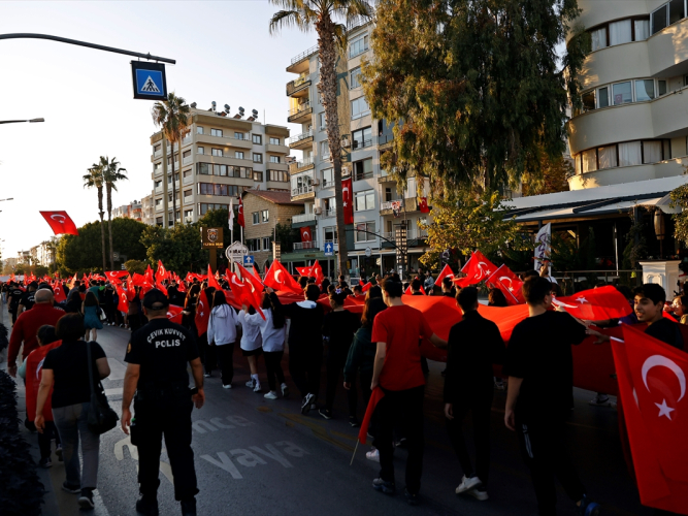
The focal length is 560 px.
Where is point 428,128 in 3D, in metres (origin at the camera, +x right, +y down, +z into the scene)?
(3.63, -5.55, 24.02)

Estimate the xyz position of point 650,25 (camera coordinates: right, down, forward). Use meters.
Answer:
(13.18, -10.00, 23.90)

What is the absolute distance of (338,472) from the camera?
231 inches

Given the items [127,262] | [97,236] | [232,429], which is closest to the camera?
[232,429]

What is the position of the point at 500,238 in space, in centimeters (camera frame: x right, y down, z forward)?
(563, -69, 2006)

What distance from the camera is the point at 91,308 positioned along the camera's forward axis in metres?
13.8

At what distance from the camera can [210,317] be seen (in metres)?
10.7

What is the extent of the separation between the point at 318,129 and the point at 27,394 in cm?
4704

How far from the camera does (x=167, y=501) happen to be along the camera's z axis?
17.5 feet

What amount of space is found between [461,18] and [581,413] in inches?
762

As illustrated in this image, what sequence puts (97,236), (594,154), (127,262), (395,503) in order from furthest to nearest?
(97,236) → (127,262) → (594,154) → (395,503)

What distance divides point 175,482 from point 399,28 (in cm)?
2353

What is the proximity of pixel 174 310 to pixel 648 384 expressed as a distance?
9.23 metres

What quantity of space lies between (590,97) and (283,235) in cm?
3543

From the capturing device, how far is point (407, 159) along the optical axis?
25.9 meters

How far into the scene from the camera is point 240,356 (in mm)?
14105

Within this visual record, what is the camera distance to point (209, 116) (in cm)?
7621

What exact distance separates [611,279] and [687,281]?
2.39 metres

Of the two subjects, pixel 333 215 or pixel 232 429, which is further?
pixel 333 215

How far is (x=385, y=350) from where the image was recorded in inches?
203

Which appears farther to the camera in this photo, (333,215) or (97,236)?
(97,236)

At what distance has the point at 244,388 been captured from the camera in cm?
1024

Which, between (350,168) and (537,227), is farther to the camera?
(350,168)
